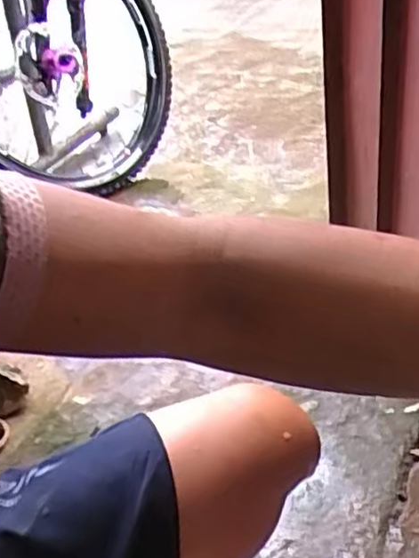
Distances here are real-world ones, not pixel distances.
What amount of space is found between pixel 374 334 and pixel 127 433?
0.332m

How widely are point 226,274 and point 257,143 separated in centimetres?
168.2

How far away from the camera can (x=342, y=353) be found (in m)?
0.321

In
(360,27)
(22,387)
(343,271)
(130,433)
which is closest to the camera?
(343,271)

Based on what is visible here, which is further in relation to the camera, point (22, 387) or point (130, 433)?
point (22, 387)

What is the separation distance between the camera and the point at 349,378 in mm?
329

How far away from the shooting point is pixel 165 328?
316 millimetres

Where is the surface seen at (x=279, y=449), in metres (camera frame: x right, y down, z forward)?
(0.061, 0.147, 0.587)

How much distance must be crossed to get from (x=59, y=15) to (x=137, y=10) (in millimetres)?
260

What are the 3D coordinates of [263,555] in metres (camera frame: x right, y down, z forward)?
(0.074, 0.376, 0.922)

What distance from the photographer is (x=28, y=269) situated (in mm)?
286

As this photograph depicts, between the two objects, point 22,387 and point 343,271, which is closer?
point 343,271

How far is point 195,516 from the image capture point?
0.570m

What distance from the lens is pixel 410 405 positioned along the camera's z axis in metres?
1.068

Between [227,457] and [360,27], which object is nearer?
[227,457]

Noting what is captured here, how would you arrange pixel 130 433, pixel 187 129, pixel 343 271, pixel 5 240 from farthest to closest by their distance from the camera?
pixel 187 129
pixel 130 433
pixel 343 271
pixel 5 240

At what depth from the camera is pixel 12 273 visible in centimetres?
28.3

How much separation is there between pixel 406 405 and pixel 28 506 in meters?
0.693

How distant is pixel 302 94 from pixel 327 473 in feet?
5.505

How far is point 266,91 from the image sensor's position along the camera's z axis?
2.448 metres

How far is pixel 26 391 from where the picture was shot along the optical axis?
1.205m

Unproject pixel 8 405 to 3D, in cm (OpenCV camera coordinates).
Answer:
(-34.5, 21.8, 119.2)

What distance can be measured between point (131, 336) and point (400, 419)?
2.794 feet
